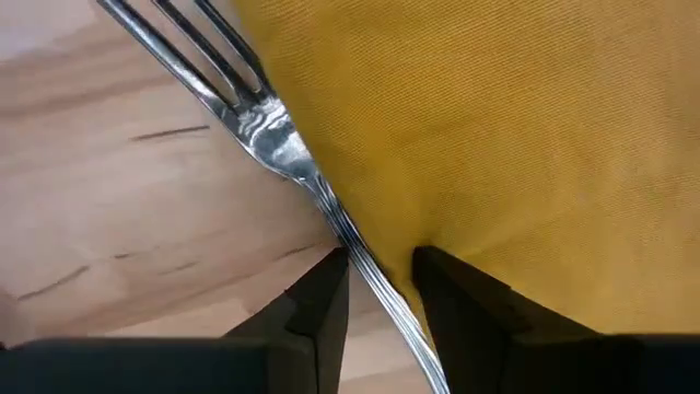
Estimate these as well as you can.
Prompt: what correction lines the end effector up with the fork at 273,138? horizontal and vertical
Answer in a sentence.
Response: Getting the TCP in line with the fork at 273,138 takes 32 millimeters to the left and 38 millimeters up.

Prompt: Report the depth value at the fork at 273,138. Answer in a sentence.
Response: Looking through the camera, the fork at 273,138 is about 97 millimeters away.

